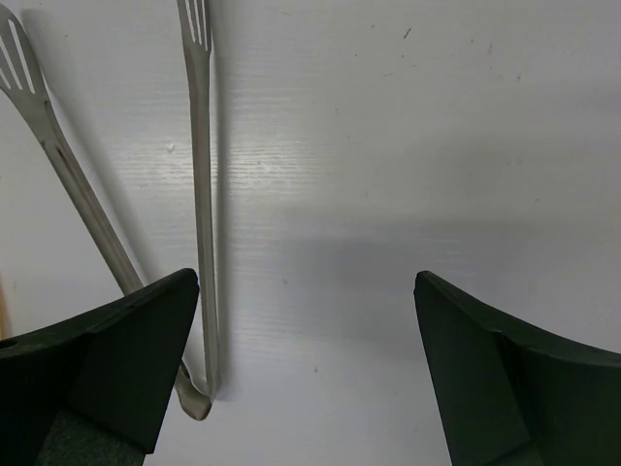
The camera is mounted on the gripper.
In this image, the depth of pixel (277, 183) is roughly 9.0in.
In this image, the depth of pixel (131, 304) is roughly 4.2in.
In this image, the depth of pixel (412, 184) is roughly 8.8in.
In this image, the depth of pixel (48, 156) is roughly 9.3in.
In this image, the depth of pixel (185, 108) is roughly 8.9in.
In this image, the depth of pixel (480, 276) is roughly 8.9in.
